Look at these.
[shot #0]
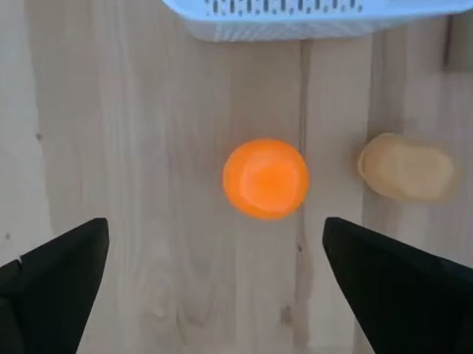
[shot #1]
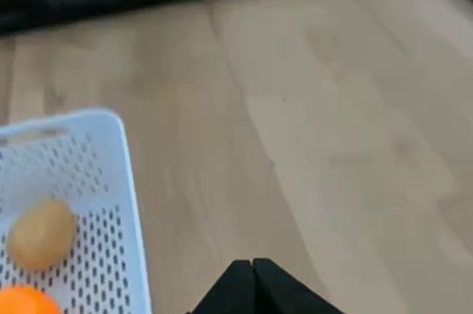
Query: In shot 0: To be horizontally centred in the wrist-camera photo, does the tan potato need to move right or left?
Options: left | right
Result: left
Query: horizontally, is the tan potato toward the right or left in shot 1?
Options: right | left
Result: left
